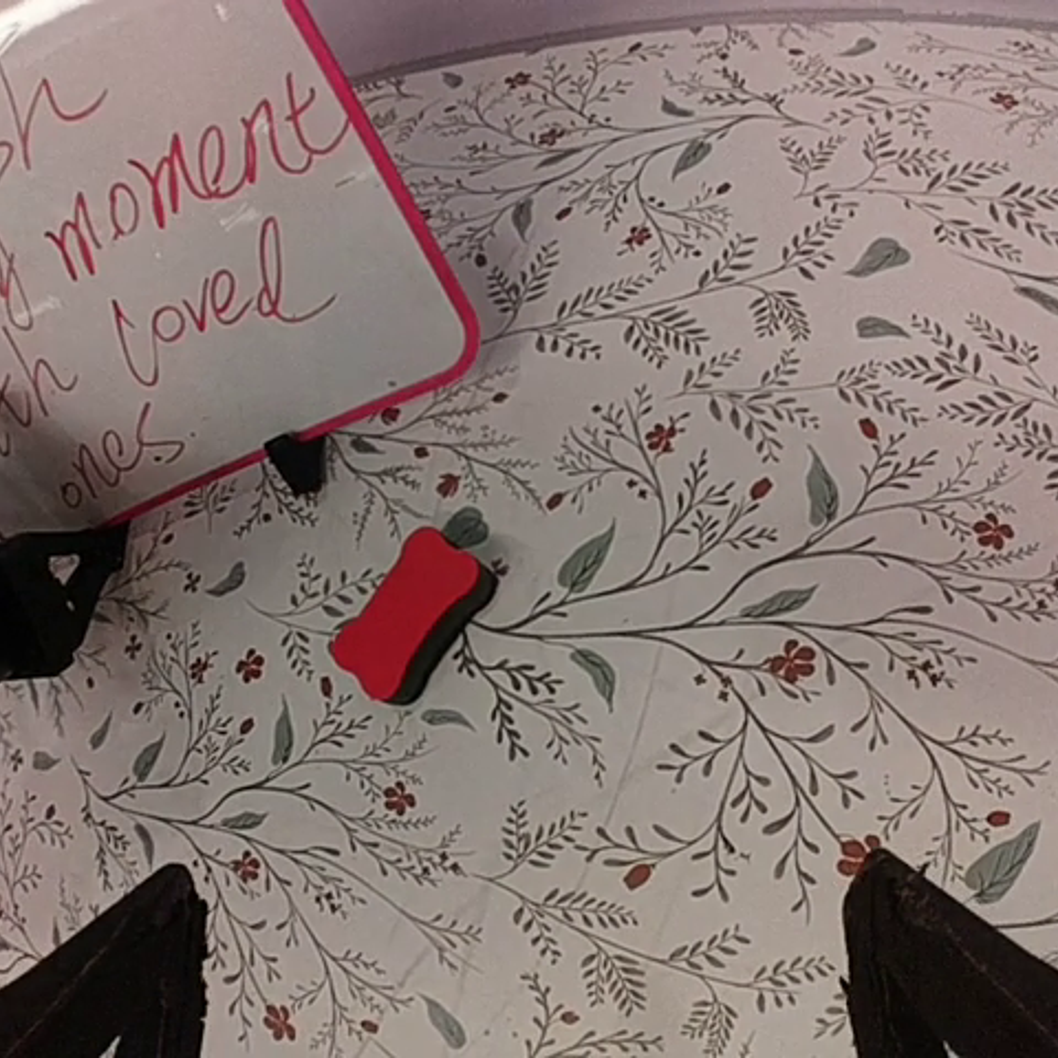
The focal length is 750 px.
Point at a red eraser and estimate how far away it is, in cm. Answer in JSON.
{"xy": [435, 589], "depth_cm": 29.5}
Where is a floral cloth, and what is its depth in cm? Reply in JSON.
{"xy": [823, 450], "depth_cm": 27.5}
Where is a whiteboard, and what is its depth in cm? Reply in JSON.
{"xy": [122, 221], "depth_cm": 27.5}
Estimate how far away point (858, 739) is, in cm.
23.4
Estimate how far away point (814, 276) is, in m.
0.30
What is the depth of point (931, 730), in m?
0.23
